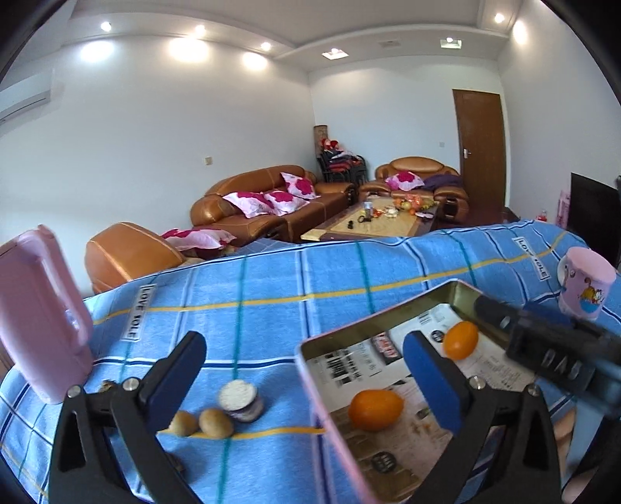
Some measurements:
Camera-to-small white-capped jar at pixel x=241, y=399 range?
16.3 centimetres
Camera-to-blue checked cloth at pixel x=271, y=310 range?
27.3 centimetres
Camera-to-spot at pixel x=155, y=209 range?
192.1 centimetres
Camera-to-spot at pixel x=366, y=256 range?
30.4 centimetres
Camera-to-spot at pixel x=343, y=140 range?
386.9 centimetres
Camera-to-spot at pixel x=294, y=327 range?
25.9 centimetres
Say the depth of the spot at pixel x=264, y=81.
276.5 centimetres
